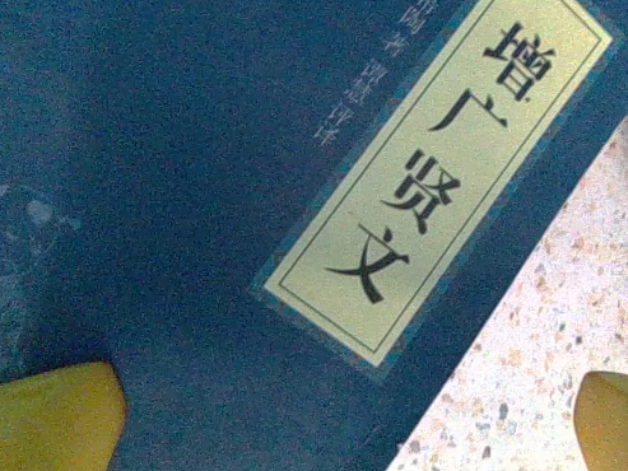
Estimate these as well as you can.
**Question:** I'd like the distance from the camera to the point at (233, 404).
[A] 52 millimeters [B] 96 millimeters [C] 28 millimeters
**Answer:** B

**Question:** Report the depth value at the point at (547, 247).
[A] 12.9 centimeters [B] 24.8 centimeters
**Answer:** A

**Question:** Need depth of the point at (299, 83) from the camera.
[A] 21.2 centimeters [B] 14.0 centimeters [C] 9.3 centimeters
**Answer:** C

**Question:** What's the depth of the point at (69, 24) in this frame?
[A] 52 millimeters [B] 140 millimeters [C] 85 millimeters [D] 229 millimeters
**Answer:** C

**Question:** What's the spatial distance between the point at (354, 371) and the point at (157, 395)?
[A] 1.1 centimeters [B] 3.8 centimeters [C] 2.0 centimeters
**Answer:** B

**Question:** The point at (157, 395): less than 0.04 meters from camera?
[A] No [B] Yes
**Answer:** A

